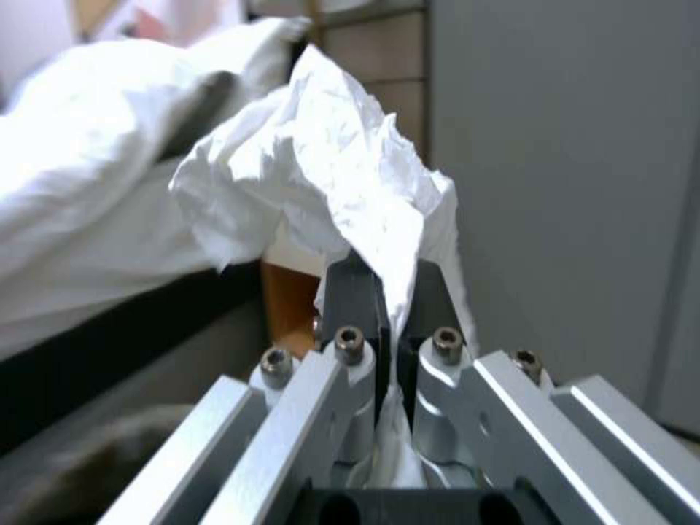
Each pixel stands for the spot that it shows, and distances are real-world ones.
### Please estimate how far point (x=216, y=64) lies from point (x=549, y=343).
103.3 centimeters

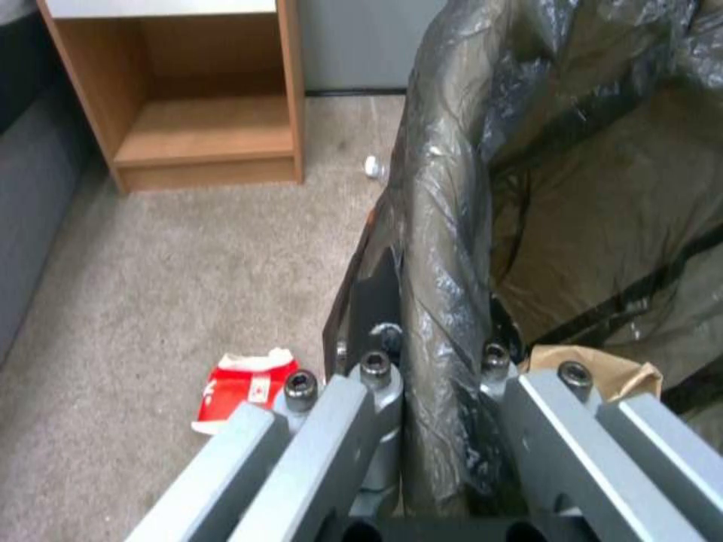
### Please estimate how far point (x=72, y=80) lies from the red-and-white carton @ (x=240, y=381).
50.8 centimeters

